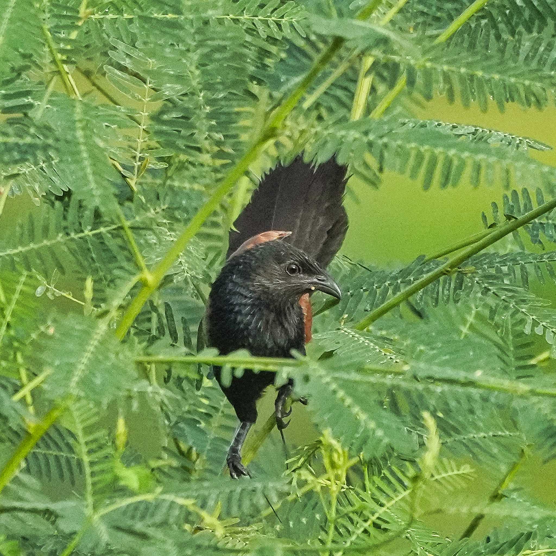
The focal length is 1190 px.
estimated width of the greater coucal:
6.8 cm
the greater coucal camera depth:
68.4 cm
